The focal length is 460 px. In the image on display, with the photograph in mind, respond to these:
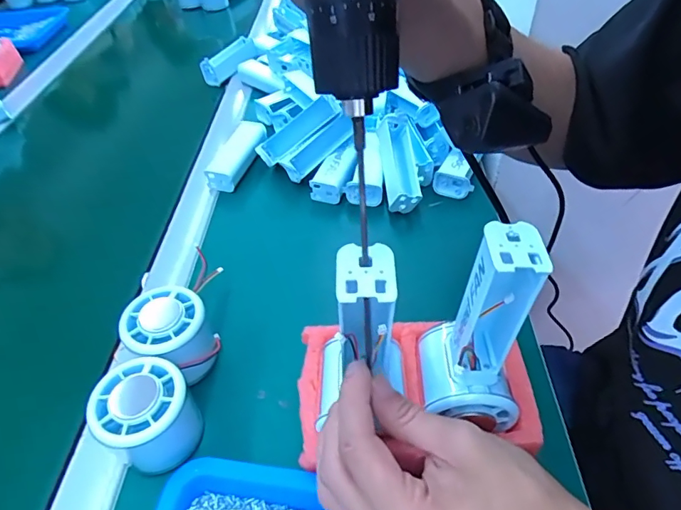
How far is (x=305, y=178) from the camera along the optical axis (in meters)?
0.510

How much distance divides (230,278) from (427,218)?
0.209 metres

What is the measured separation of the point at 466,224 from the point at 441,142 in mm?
94

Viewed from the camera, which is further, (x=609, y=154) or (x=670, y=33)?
(x=609, y=154)

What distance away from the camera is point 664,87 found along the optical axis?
10.24 inches

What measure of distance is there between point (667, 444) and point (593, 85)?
0.738ft

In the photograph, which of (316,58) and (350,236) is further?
(350,236)

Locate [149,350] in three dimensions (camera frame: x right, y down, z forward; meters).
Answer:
(-0.127, 0.064, 0.306)

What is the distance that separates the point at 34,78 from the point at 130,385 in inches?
33.31

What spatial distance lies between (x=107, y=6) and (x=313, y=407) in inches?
51.13

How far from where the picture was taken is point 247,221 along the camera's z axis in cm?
48.6

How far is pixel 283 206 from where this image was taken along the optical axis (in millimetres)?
505

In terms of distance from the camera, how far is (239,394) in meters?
0.339

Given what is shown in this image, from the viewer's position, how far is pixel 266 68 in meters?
0.690

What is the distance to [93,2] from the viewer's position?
3.784 ft

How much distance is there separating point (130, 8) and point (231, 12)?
0.394 m

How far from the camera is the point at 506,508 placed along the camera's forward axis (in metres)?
0.189

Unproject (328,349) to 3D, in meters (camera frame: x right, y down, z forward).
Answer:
(-0.008, 0.061, 0.298)

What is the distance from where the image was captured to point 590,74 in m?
0.297

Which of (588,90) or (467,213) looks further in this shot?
(467,213)

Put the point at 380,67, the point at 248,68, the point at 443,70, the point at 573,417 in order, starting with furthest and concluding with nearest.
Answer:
the point at 248,68 → the point at 573,417 → the point at 443,70 → the point at 380,67

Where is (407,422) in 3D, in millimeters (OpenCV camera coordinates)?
(32, 79, 218)

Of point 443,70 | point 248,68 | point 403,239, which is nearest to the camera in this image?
point 443,70
